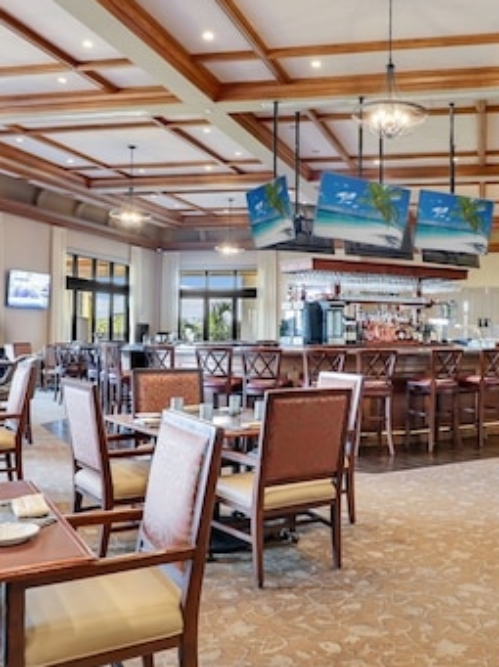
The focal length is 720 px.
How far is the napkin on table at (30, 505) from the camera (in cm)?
229.7
